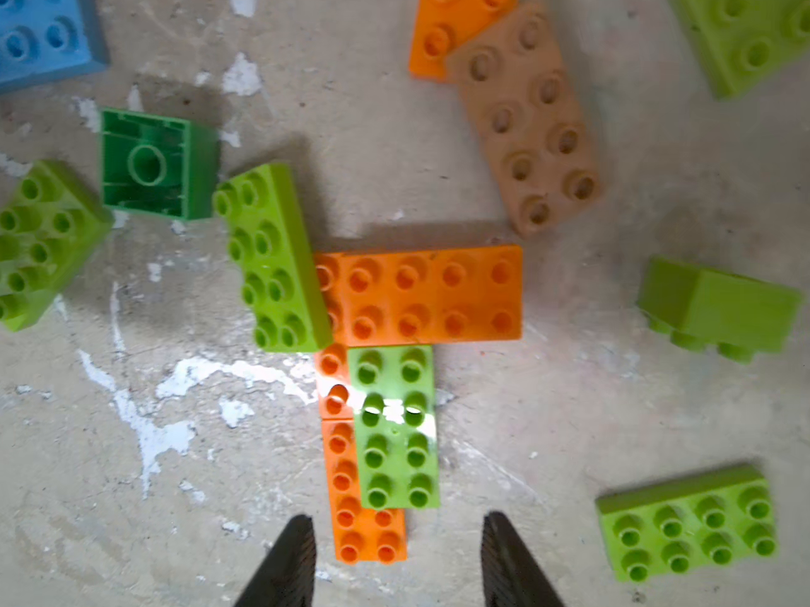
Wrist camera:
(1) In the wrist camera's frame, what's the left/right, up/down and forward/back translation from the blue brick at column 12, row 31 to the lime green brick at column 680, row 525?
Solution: 0.246 meters to the right / 0.170 meters down / 0.018 meters forward
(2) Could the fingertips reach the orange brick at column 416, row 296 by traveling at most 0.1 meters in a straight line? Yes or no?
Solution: Yes
